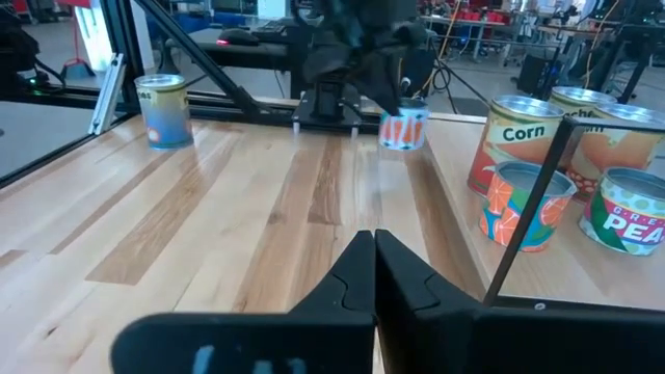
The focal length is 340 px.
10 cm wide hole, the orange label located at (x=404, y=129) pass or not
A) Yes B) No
A)
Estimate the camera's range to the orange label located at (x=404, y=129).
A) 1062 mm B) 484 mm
B)
